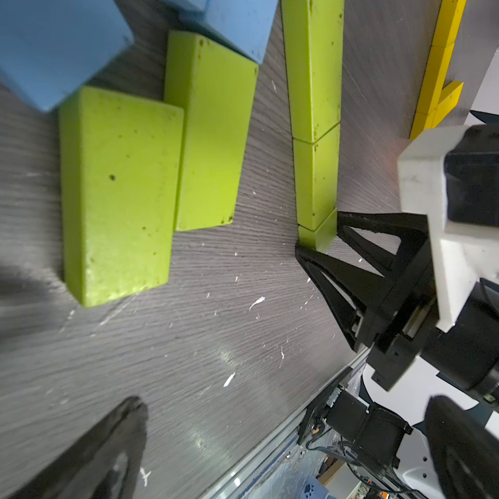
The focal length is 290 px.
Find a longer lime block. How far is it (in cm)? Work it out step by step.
Position in the image: (120, 132)
Edge pixels: (103, 302), (123, 94)
Span in pixels = √((123 - 103)² + (302 - 94)²) = 209 px
True span ≈ 6.0 cm
Distance = focal length · true span / span in pixels = 290 · 6.0 / 209 = 8.3 cm
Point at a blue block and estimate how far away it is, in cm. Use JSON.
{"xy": [44, 41], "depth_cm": 6.3}
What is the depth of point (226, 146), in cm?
11.4
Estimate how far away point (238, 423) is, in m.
0.260
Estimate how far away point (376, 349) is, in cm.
17.6
